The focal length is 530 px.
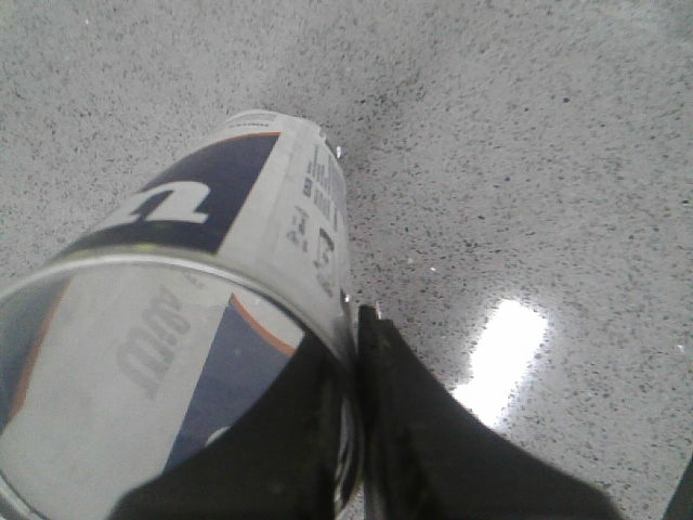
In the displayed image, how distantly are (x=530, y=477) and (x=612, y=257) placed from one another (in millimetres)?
261

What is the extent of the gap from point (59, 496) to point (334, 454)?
7.7 centimetres

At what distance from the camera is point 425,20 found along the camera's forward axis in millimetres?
328

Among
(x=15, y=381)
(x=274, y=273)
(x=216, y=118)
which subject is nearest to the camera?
(x=274, y=273)

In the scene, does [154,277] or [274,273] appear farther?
[154,277]

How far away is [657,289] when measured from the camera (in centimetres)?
28.7

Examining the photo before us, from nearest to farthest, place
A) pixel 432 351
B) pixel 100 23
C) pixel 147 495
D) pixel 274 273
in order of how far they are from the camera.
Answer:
pixel 147 495 < pixel 274 273 < pixel 432 351 < pixel 100 23

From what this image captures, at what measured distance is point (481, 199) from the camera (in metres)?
0.306

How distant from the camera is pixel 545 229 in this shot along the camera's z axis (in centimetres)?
29.9

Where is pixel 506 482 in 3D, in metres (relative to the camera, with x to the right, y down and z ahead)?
(0.018, 0.028, 0.061)

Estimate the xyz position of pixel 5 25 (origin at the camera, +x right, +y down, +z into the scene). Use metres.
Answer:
(-0.234, -0.144, 0.365)

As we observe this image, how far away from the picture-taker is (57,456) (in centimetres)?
12.4

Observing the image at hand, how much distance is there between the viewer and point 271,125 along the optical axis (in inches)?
7.44

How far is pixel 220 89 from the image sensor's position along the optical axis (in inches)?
13.25

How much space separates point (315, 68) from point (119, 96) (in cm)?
12.8

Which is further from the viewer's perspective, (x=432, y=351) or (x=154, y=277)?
(x=432, y=351)

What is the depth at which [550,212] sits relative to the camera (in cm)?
30.0

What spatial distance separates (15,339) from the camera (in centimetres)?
11.9

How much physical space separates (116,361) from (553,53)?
289 millimetres

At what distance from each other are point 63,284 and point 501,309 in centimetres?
22.7

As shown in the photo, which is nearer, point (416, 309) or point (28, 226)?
point (416, 309)

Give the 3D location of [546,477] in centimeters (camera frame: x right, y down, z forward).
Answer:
(2.3, 2.8, 6.3)

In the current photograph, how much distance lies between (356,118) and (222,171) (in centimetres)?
20.0
